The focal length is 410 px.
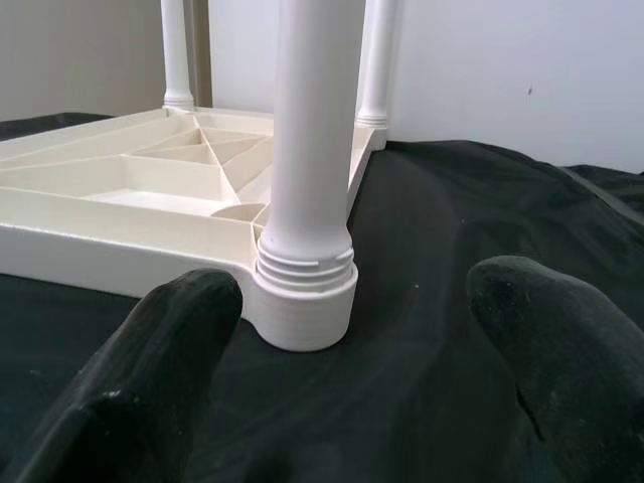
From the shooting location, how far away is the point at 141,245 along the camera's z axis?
20.8 cm

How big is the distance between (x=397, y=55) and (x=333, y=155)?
1.870ft

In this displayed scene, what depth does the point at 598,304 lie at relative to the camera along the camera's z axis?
0.228ft

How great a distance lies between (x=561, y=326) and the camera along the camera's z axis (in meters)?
0.070

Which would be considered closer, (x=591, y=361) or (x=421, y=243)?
(x=591, y=361)

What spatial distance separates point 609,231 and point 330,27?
1.066 feet

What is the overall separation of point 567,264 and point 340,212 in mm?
195

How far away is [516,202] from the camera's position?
408 mm

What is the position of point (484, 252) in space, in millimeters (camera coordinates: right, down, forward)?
(119, 10, 290)

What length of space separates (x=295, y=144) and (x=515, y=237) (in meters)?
0.227

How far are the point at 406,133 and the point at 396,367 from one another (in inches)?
23.00

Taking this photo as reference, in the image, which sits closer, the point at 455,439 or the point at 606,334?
the point at 606,334

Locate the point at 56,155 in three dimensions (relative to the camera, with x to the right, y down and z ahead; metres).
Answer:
(-0.233, -0.073, 0.361)

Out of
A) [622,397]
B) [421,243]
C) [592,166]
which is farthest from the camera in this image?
[592,166]

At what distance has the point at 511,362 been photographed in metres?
0.082

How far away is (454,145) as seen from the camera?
2.049 ft

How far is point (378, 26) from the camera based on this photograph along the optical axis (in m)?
0.636

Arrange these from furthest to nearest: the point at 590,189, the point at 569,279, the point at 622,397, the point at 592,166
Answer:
the point at 592,166, the point at 590,189, the point at 569,279, the point at 622,397

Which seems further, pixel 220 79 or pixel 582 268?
pixel 220 79

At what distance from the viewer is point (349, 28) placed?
0.512 ft

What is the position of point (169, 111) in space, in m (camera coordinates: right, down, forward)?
(-0.228, -0.193, 0.619)

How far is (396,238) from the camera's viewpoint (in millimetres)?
302

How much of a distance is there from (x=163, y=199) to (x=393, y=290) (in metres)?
0.245
